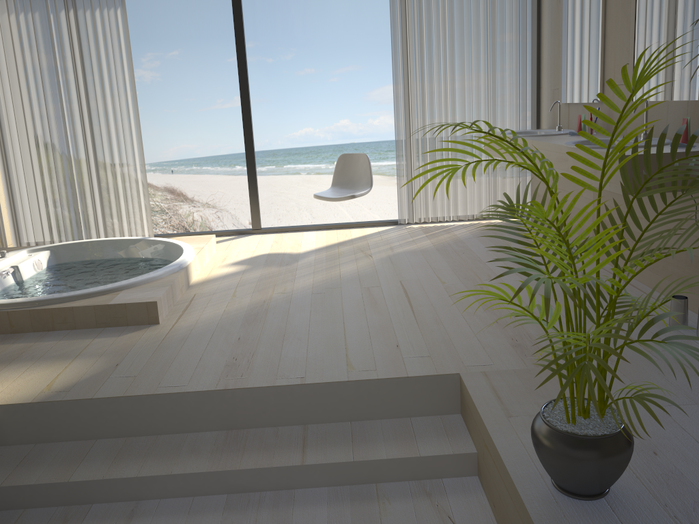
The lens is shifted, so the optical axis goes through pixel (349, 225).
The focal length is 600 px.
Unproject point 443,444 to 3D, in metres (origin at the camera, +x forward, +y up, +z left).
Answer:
(2.19, -0.79, -0.34)

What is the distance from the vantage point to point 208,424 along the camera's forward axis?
2.37 metres

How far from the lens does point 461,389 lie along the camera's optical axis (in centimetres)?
236

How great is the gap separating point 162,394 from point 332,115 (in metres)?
13.3

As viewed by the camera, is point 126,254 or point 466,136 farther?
point 466,136

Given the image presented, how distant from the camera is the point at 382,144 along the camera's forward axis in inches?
602

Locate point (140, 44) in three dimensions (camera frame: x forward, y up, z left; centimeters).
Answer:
(1396, 420, 482)

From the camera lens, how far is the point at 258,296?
350 cm

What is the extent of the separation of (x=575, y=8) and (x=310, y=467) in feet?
11.9

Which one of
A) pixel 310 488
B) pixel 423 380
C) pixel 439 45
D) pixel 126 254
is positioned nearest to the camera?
pixel 310 488

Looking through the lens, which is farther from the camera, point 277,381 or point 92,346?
point 92,346

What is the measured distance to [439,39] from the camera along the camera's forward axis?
193 inches

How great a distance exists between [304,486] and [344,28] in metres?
13.9

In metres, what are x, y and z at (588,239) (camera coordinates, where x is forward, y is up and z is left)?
(1.74, -0.04, -0.69)

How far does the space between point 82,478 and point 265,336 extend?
100 cm

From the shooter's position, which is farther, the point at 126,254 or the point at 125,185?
the point at 125,185

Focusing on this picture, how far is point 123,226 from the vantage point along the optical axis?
5091mm

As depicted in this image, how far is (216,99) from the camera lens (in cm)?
1478

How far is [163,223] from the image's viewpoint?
48.6 ft

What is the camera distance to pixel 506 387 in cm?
223

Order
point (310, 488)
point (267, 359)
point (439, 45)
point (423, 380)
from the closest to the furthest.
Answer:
point (310, 488) → point (423, 380) → point (267, 359) → point (439, 45)

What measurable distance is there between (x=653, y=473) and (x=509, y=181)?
3677 millimetres

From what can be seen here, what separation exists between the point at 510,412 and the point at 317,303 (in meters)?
1.47
